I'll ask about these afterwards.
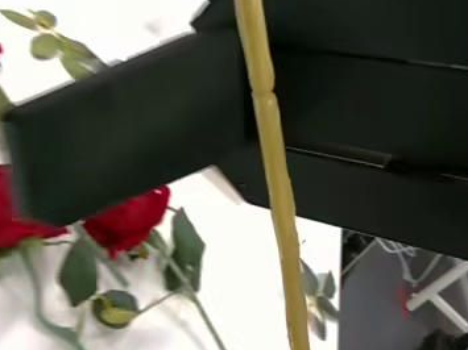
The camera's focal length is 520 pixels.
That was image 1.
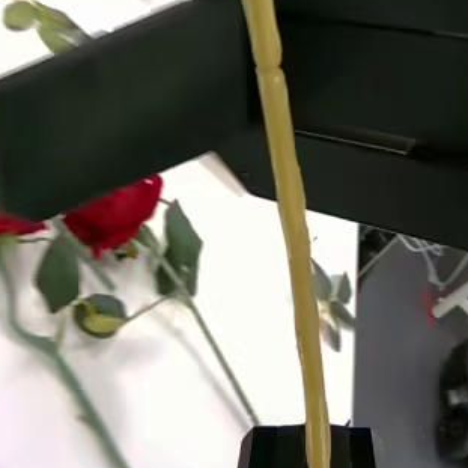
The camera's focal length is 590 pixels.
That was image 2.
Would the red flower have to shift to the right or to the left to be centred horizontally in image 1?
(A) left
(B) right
B
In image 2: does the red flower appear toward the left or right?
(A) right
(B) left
B
